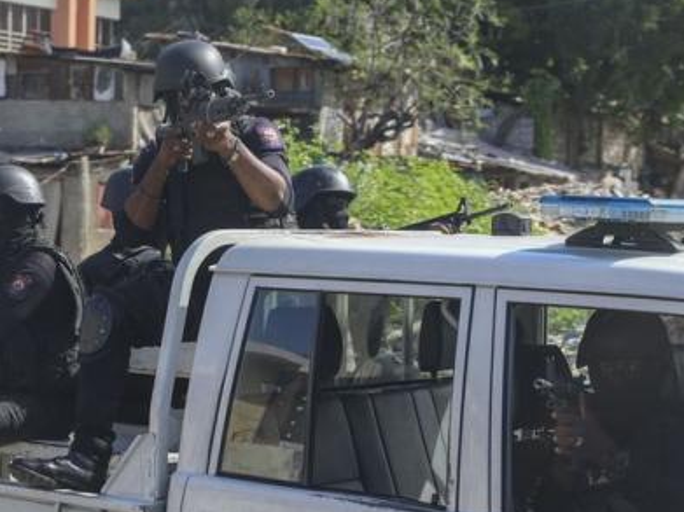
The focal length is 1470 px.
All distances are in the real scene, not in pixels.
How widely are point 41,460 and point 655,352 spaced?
1907mm

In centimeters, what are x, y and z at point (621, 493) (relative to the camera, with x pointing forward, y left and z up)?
(345, -65, -55)

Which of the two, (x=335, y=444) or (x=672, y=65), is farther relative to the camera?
(x=672, y=65)

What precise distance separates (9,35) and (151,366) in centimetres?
3630

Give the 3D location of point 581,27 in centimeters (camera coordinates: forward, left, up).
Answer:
(3351, -537, 514)

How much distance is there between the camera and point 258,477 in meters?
3.86

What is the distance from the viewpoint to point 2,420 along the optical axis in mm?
4941

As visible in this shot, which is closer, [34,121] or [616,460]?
[616,460]

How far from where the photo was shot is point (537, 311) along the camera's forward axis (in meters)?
3.69

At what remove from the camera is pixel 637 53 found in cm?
3336

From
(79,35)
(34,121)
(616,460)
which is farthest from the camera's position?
(79,35)

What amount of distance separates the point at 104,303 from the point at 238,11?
30360mm

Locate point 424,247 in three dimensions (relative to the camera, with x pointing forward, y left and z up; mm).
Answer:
(3892, -216, 23)

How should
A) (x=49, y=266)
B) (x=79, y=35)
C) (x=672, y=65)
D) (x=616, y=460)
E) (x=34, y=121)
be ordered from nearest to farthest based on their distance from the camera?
(x=616, y=460) → (x=49, y=266) → (x=34, y=121) → (x=672, y=65) → (x=79, y=35)

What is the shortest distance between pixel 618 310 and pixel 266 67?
25.4 metres

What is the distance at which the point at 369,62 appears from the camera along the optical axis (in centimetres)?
2582

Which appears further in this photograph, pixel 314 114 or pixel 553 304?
pixel 314 114

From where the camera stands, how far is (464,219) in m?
6.23

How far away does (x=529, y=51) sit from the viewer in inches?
1397

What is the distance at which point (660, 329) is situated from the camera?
349 centimetres

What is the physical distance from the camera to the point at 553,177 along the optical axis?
99.1ft

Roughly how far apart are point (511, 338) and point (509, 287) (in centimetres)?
12

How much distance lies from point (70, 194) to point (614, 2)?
14383mm
